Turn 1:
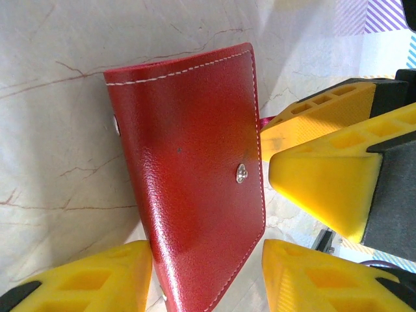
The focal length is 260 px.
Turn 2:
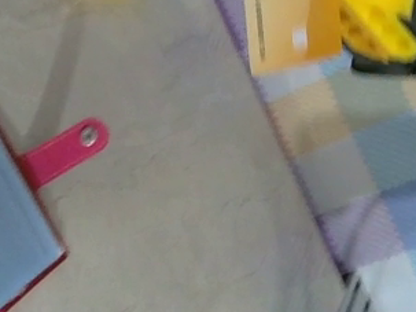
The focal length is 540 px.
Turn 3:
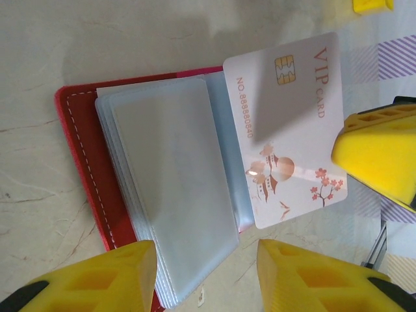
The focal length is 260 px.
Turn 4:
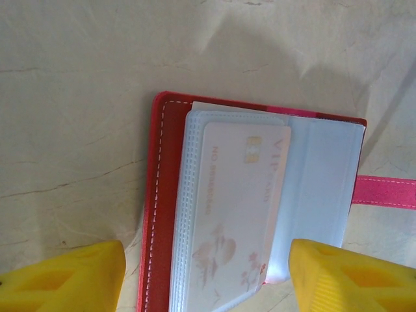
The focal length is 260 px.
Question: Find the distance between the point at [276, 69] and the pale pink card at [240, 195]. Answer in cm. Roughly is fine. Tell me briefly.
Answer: Somewhere around 6 centimetres.

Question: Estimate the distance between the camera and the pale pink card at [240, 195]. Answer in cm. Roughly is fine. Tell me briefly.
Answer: Looks like 11 centimetres.

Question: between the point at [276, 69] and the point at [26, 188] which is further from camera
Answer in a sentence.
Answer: That's the point at [276, 69].

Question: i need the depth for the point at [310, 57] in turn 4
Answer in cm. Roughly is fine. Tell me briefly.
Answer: About 14 centimetres.

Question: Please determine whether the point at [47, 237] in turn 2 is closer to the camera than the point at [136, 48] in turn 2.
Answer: yes

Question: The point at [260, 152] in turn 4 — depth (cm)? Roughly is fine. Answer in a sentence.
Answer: The camera is 11 centimetres from the point at [260, 152] in turn 4.

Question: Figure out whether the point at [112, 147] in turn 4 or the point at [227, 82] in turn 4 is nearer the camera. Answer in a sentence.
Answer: The point at [112, 147] in turn 4 is the nearer one.

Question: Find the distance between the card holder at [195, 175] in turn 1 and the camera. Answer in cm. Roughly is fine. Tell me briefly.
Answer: Around 9 centimetres.

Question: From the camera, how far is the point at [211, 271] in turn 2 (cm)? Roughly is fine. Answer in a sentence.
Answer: The point at [211, 271] in turn 2 sits about 45 centimetres away.

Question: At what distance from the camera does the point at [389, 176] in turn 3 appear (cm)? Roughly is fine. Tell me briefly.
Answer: 12 centimetres.

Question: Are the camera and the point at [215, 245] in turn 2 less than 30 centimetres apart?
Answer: no

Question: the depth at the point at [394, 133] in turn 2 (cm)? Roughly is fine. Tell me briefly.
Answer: Looks like 74 centimetres.

